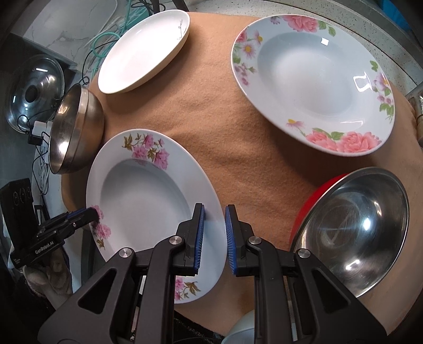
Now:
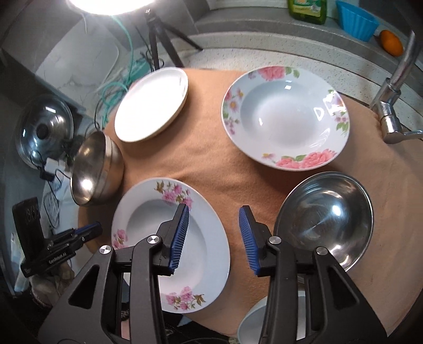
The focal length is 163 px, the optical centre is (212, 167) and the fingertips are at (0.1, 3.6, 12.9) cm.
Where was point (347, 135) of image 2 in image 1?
[392, 121]
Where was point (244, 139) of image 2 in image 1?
[262, 95]
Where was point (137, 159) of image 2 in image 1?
[119, 115]
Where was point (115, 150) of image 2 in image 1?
[92, 104]
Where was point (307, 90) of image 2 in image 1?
[345, 53]
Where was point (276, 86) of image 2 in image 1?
[306, 39]
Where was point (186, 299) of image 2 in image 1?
[177, 287]
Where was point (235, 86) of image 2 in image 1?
[253, 28]
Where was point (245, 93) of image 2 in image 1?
[265, 39]
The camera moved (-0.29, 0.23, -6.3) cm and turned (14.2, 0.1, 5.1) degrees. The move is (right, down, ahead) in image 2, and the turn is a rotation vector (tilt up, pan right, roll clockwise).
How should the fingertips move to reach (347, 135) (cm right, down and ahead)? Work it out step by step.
Same point in image 1: (392, 121)
Lens distortion: too large to triangulate
Estimated depth ≈ 14.4 cm
Right of the camera ≈ 16.2 cm
Down from the camera ≈ -3.9 cm
Offset = (right, down, depth) - fingertips = (16.2, -3.9, 14.4) - (0.1, 3.6, 12.9) = (16.1, -7.5, 1.5) cm
If I closed now, would that point be between the fingertips? no
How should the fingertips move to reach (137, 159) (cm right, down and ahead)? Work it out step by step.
Same point in image 1: (119, 115)
Lens distortion: too large to triangulate
Estimated depth ≈ 27.6 cm
Right of the camera ≈ -13.7 cm
Down from the camera ≈ -1.4 cm
Offset = (right, down, depth) - fingertips = (-13.7, -1.4, 27.6) - (0.1, 3.6, 12.9) = (-13.8, -5.0, 14.7) cm
If I closed now, would that point be between the fingertips? no
